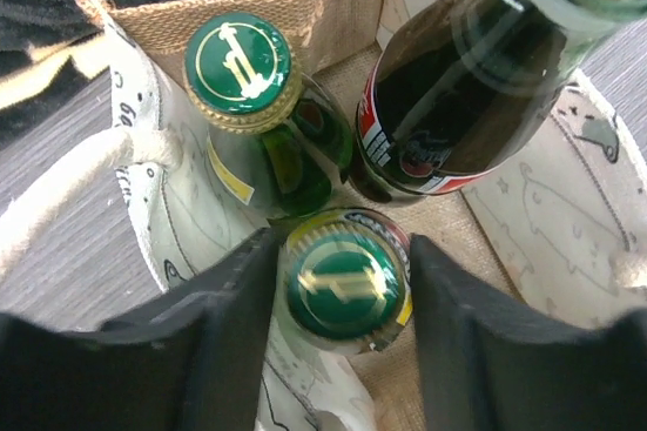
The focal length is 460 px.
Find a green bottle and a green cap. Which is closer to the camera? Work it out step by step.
Green bottle: at (342, 293), depth ≈ 12.9 cm
Green cap: at (243, 75), depth ≈ 10.6 cm
Compare the depths: 10.6 < 12.9
Closer: green cap
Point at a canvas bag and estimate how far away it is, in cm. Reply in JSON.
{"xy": [196, 236], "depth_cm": 16.9}
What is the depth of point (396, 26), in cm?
23.8
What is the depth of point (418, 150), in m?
0.145
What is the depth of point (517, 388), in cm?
5.7
